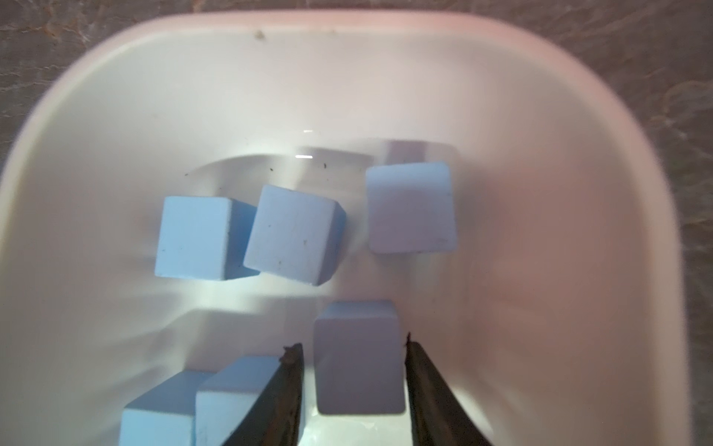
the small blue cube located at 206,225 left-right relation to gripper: left
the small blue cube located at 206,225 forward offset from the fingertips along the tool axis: 2.1 centimeters
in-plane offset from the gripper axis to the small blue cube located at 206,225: 5.6 centimeters left, 4.3 centimeters up
